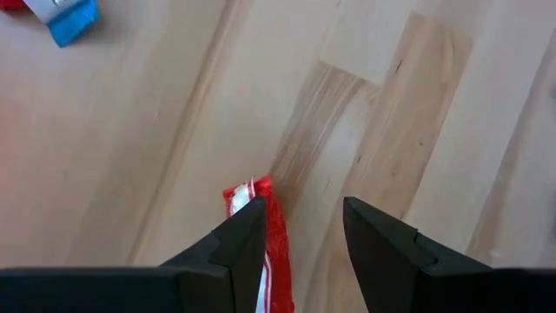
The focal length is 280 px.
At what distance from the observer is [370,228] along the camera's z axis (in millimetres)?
80

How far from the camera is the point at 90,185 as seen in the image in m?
0.15

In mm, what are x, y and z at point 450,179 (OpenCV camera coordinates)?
(102, 12, 168)

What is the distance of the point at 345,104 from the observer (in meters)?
0.16

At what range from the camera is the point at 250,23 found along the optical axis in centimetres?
15.6

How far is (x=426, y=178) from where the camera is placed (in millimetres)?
167

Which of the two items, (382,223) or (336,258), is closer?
(382,223)

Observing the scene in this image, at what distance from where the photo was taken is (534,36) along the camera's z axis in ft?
0.55

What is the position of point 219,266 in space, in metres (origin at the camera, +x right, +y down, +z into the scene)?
(-0.013, 0.022, 0.057)

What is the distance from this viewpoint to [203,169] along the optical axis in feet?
0.52

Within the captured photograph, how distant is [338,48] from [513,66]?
4.27 inches

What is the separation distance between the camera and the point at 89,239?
0.15m

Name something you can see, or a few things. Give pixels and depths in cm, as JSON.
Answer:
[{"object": "red candy bar", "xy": [277, 247], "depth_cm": 14.4}]

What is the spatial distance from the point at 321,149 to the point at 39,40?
0.16 metres

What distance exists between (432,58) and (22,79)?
228 mm

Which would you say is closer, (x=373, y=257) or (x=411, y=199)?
(x=373, y=257)

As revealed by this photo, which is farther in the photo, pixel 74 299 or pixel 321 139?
pixel 321 139

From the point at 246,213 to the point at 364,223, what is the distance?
0.04 metres
